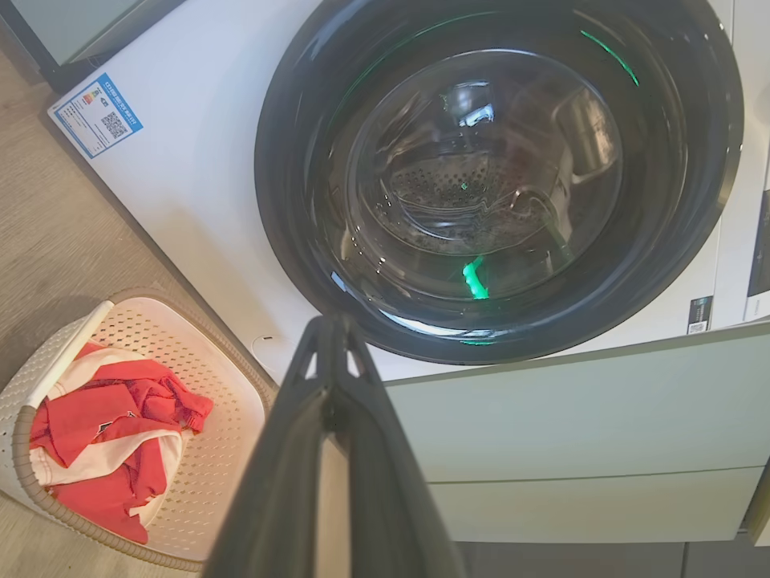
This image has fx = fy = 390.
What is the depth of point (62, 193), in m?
0.516
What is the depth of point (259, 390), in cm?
54.3
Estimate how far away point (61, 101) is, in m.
0.474
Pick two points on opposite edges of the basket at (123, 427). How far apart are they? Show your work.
Actual size ≈ 22.8 cm
Endpoints: (74, 530), (182, 306)
Apparent size = √((182 − 74)² + (530 − 306)²) = 249 px
